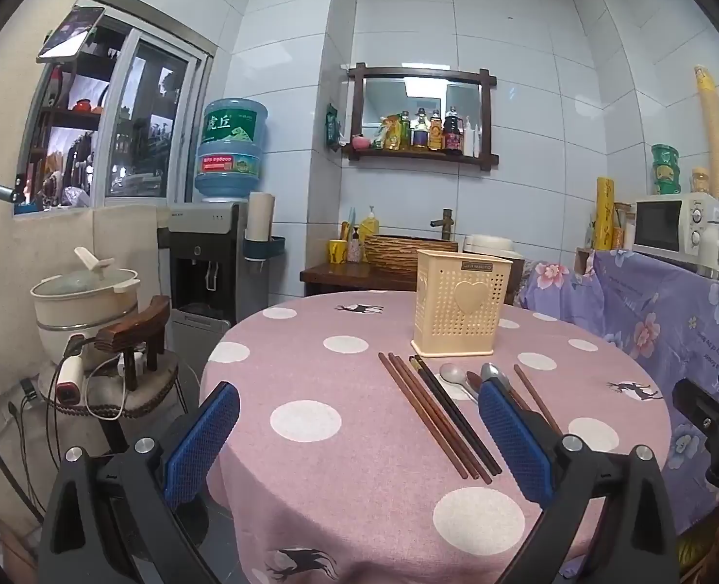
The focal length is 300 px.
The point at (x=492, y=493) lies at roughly 0.18 metres from the camera.
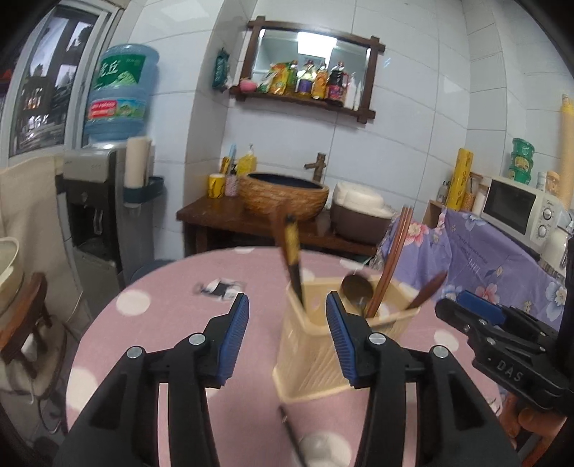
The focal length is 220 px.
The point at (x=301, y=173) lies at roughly 1.14 metres from the camera.
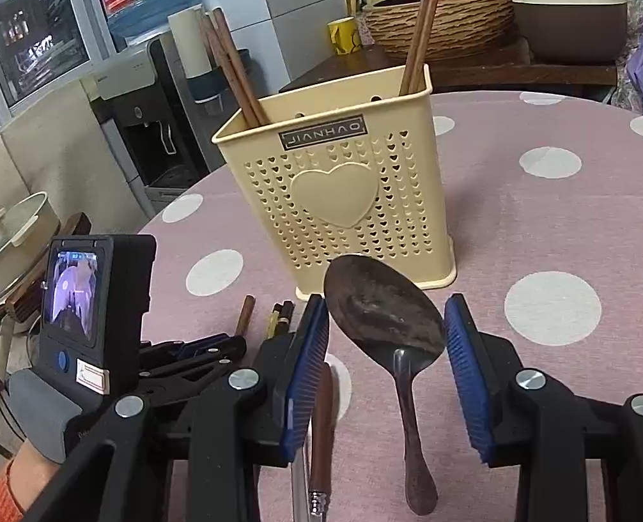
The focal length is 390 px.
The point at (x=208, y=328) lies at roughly 0.34 metres from the camera.
